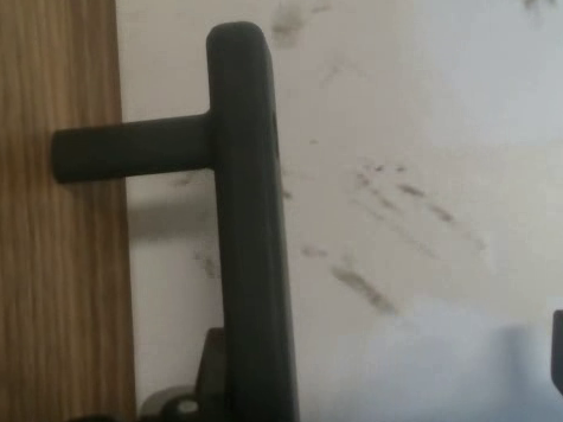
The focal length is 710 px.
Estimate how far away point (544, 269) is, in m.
0.219
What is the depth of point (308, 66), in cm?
23.9
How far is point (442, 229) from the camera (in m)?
0.226
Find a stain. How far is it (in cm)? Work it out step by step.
Position in the image: (287, 17)
Endpoints: (288, 4), (288, 48)
Span in the image = 48 - 4 = 44 px
Physical span ≈ 1.5 cm
Distance from the camera = focal length · physical span / span in the image = 710 · 1.5 / 44 = 24.2 cm
